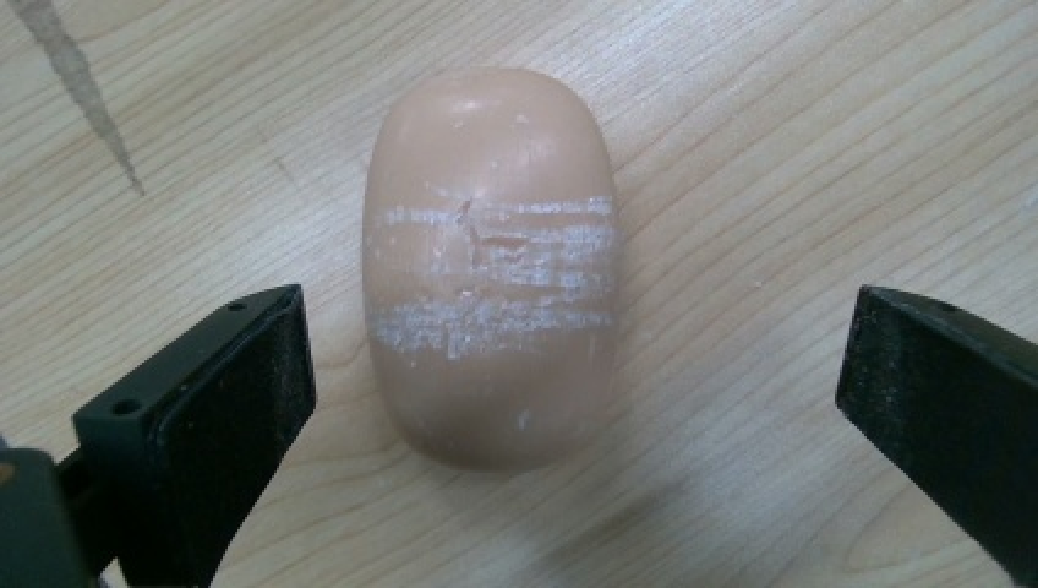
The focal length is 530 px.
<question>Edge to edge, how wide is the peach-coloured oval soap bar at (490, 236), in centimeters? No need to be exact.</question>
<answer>The peach-coloured oval soap bar at (490, 236): about 5 cm.</answer>
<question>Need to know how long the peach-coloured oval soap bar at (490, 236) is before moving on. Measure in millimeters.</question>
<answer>About 86 mm.</answer>
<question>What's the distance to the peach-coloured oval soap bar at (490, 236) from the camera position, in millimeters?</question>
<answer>Roughly 107 mm from the viewpoint.</answer>
